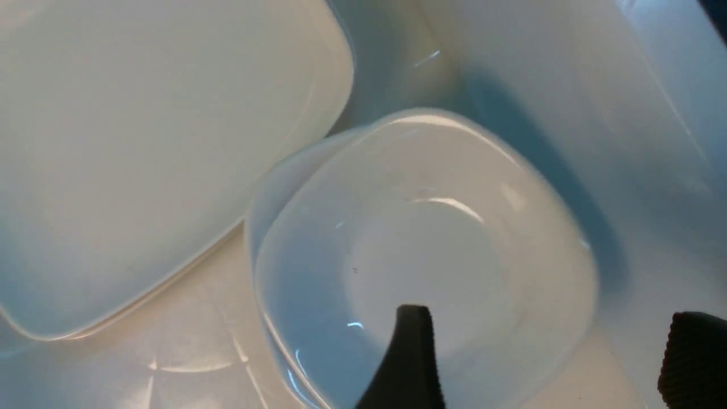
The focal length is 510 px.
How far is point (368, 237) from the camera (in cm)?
23.4
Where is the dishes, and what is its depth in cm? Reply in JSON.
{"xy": [420, 238], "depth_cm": 23.1}
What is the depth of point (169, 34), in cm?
27.2
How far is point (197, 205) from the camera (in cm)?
26.8
